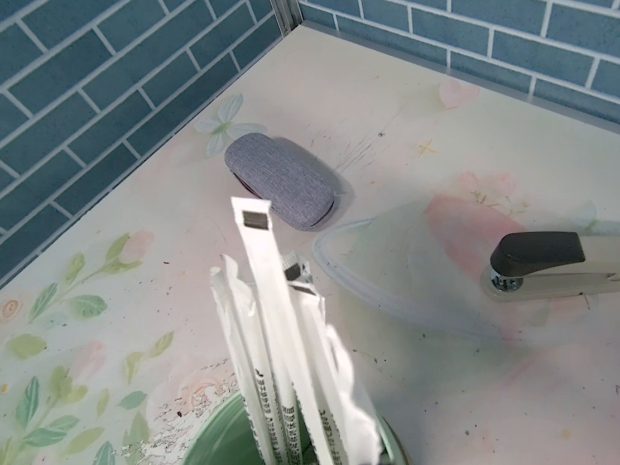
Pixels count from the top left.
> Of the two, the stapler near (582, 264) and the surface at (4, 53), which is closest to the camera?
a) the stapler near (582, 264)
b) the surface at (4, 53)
a
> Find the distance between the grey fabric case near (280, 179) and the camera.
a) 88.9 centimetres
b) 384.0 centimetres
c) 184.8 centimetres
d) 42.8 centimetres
d
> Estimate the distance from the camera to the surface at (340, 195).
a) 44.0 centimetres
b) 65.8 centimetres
a
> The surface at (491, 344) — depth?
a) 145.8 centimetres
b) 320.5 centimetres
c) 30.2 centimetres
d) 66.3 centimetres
c
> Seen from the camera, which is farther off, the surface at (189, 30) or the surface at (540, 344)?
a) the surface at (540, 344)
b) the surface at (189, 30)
b
